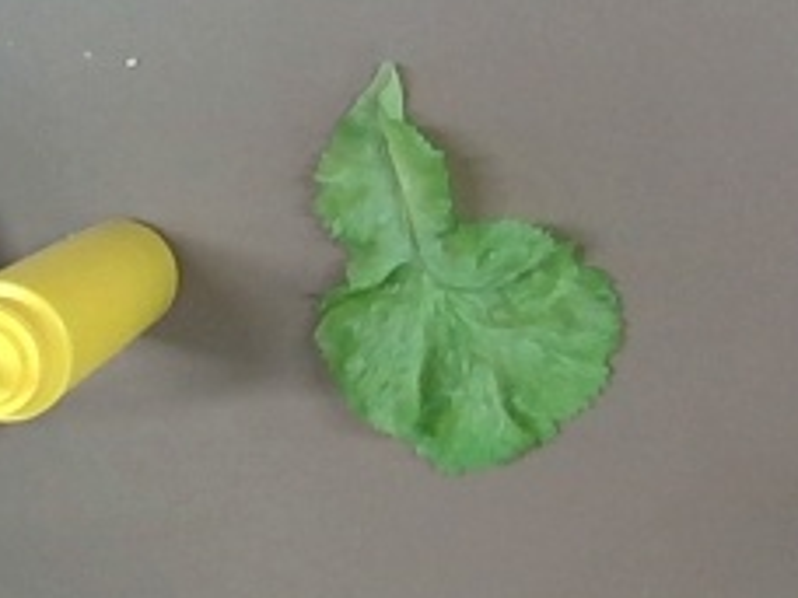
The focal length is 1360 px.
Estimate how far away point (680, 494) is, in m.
0.58
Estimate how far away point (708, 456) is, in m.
0.58
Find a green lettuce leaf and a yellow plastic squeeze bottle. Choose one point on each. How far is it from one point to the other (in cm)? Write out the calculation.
Green lettuce leaf: at (470, 337), depth ~ 56.6 cm
Yellow plastic squeeze bottle: at (26, 330), depth ~ 42.2 cm
Gap in the image plane ~ 13.2 cm
Depth gap = 56.6 - 42.2 = 14.4 cm
Total distance = sqrt(gap in the image plane**2 + depth gap**2) = sqrt(13.2**2 + 14.4**2) = 19.5 cm
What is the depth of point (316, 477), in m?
0.59
